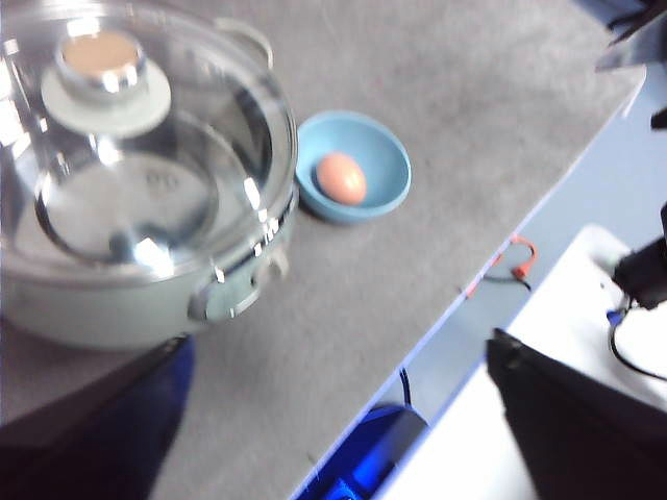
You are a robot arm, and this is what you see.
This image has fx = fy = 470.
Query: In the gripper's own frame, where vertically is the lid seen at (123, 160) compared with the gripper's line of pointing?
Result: 7 millimetres up
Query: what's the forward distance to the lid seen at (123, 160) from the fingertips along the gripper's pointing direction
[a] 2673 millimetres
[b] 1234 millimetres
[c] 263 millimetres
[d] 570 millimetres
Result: c
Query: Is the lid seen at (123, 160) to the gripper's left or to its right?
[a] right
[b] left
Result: b
